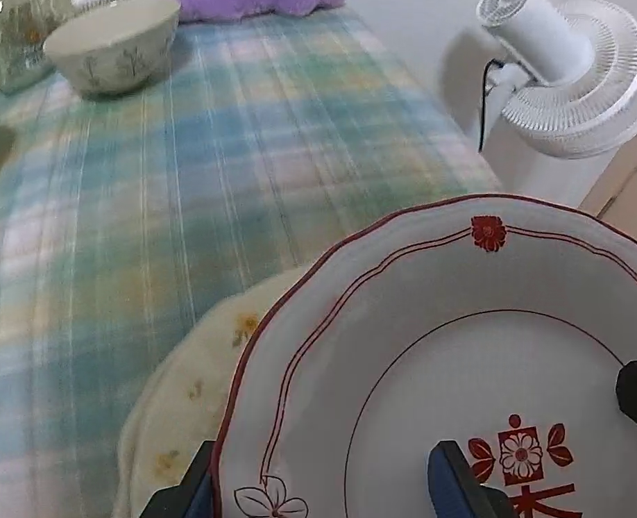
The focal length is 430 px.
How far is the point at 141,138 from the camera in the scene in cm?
30.1

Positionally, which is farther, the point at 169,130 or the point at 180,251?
the point at 169,130

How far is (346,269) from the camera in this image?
123 mm

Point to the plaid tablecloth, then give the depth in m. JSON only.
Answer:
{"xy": [82, 241], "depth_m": 0.240}

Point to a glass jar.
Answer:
[9, 33]

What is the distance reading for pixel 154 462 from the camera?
133 mm

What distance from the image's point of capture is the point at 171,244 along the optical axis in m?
0.24

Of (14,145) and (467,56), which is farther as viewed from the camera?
(467,56)

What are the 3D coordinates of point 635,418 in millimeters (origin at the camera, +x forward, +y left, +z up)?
(104, -105, -47)

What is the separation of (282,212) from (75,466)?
0.602 feet

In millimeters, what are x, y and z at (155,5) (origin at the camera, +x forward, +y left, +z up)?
(330, 150, 245)

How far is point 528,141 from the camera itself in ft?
1.86

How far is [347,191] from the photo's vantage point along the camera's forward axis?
0.27m

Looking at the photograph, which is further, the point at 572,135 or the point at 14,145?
the point at 572,135

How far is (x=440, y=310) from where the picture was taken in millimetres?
131

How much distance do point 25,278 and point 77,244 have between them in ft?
0.13

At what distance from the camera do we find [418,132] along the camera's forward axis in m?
0.32

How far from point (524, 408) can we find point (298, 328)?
78mm

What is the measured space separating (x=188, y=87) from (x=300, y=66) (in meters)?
0.10
